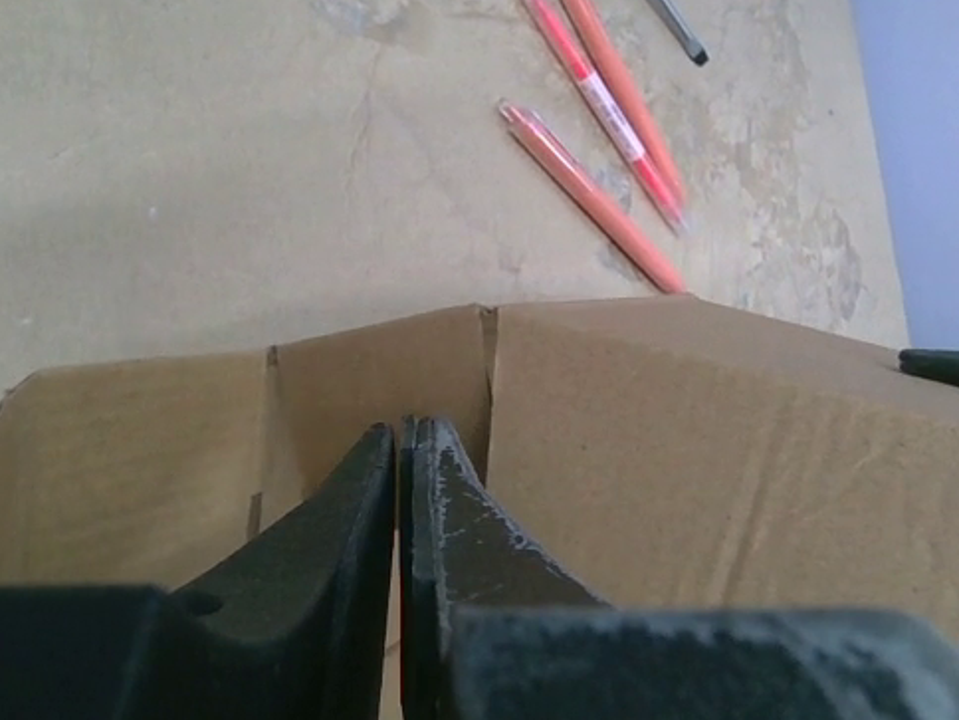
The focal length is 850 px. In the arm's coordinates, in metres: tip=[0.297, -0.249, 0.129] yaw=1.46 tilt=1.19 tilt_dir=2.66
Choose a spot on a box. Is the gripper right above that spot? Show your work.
Box: pixel (714, 451)
Spot straight below the gripper: (310, 434)
Error right in the image ≈ 0.024 m
Error up in the image ≈ -0.003 m
Image right, in the arm's axes = (cos(yaw), sin(yaw)) = (cos(1.46), sin(1.46)) = (0.111, 0.994)
Image up, in the arm's axes = (-sin(yaw), cos(yaw)) = (-0.994, 0.111)
Move = error right × image right + error up × image up = 0.024 × (0.111, 0.994) + (-0.003) × (-0.994, 0.111) = (0.006, 0.024) m
Target = tip + move = (0.297, -0.249) + (0.006, 0.024) = (0.303, -0.225) m
Length of the move = √(0.006² + 0.024²) = 0.025 m
Lined up (within 0.02 m)? 0.025 ≥ 0.02, so no
